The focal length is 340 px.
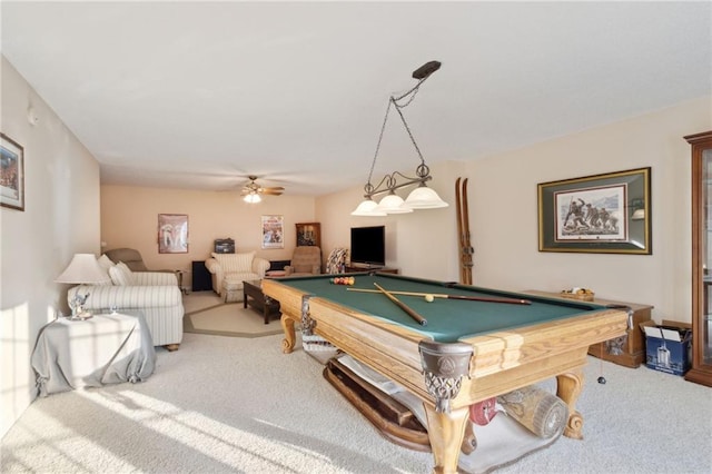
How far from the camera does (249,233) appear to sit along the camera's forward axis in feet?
26.6

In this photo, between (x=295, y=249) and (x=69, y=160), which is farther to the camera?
(x=295, y=249)

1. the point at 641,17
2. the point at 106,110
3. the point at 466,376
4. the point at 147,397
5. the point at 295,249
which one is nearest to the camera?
the point at 466,376

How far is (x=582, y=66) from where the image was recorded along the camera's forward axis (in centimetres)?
229

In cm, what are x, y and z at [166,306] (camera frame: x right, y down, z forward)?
(-200, 73, 357)

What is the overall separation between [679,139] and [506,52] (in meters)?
2.16

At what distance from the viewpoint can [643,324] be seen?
3.08 metres

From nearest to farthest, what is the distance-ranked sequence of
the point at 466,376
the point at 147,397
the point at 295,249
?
the point at 466,376, the point at 147,397, the point at 295,249

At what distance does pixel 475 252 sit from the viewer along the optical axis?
16.2ft

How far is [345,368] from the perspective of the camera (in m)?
2.65

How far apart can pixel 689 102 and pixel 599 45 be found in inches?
66.9

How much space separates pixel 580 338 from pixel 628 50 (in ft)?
5.86

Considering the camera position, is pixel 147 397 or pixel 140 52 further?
pixel 147 397

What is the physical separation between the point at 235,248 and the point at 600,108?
7149mm

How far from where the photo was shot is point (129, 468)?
174cm

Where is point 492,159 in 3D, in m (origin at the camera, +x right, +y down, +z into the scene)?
(1.89, -1.07, 4.71)

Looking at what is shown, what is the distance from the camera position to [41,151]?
9.01ft

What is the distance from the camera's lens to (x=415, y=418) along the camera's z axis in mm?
2053

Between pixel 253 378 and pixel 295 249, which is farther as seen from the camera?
pixel 295 249

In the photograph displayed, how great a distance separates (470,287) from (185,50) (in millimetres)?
2604

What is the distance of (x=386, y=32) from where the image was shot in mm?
1870

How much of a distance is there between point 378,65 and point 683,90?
252cm

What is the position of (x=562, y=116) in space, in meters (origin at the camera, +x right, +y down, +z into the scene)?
(1.97, -1.15, 3.23)
